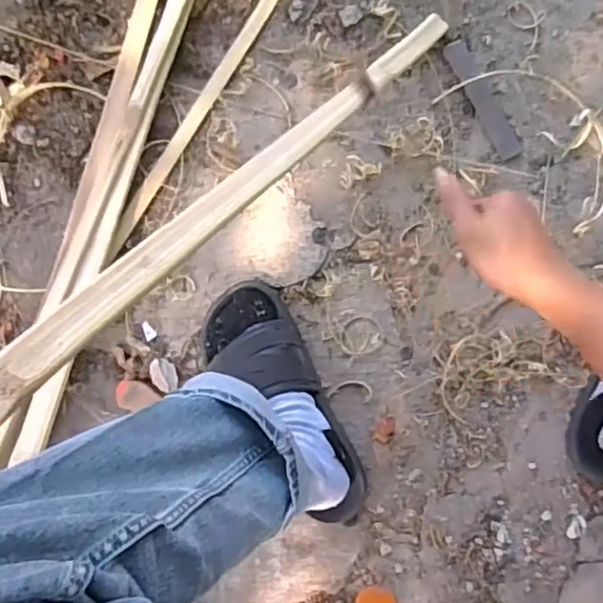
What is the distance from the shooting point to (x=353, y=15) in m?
0.741

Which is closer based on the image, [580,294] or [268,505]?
[580,294]

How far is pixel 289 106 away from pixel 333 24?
11.0 cm

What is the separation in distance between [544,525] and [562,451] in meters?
0.085

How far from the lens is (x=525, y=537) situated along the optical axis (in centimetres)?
67.0

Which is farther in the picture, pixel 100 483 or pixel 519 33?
pixel 519 33

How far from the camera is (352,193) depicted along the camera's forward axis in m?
0.727

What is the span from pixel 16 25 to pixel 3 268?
28.7 cm

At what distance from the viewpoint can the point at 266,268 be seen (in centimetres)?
73.9

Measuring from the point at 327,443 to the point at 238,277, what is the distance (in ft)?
0.742

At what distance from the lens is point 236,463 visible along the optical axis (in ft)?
1.758

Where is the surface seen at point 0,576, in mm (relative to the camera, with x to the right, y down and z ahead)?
(-139, 130, 301)

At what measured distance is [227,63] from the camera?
759 mm

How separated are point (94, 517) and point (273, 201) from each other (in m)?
0.464

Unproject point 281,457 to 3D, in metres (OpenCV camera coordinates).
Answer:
(-0.015, 0.140, 0.551)

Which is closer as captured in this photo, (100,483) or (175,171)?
(100,483)

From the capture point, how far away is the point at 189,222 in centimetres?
39.4

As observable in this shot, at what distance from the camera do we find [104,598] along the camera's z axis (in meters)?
0.323

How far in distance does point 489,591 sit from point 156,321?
48.7 cm

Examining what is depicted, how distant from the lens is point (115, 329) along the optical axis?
2.484 ft

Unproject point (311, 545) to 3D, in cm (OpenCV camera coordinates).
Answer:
(1.5, 27.6, 69.2)

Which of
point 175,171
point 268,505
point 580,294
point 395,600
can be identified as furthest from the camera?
point 175,171

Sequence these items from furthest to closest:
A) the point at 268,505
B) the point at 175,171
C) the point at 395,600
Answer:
the point at 175,171 → the point at 395,600 → the point at 268,505
